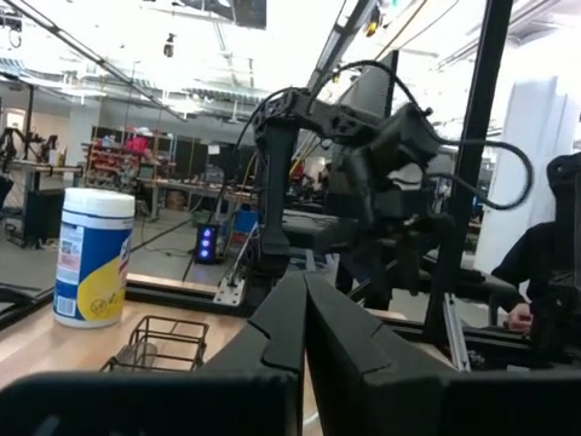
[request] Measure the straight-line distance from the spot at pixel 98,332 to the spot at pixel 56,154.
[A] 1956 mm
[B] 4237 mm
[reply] B
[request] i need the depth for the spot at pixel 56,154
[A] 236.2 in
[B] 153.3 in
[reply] B
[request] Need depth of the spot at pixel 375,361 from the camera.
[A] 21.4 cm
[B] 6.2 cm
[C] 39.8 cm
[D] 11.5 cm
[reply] B
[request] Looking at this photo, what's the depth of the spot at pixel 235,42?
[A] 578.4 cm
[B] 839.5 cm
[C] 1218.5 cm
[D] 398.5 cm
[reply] D
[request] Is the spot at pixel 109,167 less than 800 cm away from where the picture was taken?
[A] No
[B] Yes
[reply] B
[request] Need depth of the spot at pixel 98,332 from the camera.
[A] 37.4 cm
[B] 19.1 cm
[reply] A
